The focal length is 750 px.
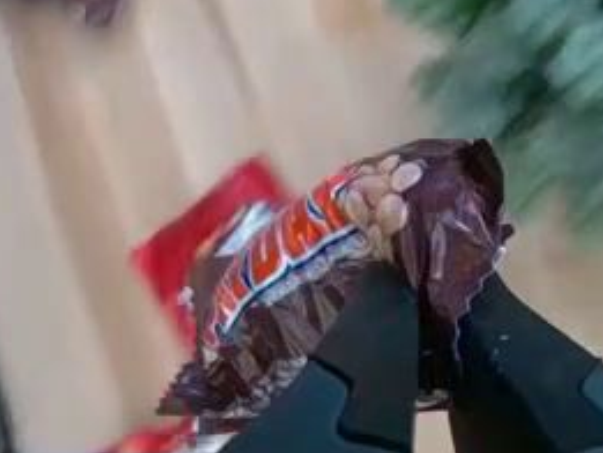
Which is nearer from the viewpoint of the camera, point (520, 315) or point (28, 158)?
point (520, 315)

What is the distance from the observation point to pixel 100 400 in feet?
1.244

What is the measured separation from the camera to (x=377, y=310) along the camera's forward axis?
0.089 m

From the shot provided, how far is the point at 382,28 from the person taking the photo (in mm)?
330

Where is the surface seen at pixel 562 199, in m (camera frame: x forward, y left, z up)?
(0.213, -0.076, 0.008)

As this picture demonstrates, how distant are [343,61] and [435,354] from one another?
0.257 metres

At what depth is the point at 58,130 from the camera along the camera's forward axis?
402 millimetres

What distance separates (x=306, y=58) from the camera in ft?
1.131

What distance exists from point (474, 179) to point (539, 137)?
100 mm

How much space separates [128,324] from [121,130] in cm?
9.6

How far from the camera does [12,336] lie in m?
0.404

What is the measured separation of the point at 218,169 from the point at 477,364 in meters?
0.289

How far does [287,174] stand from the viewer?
0.345 metres

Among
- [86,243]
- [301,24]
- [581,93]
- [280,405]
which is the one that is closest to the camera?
[280,405]

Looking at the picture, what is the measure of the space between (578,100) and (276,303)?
0.303 feet

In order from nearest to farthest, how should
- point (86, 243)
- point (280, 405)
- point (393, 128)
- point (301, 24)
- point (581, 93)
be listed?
point (280, 405)
point (581, 93)
point (393, 128)
point (301, 24)
point (86, 243)

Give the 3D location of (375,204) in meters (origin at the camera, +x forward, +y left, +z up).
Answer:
(0.103, -0.010, 0.003)

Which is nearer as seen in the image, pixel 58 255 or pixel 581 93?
pixel 581 93

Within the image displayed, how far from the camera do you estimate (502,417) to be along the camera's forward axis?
0.237ft

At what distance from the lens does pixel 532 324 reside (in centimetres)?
8.2

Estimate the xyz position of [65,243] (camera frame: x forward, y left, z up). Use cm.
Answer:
(39.4, 11.8, -0.8)
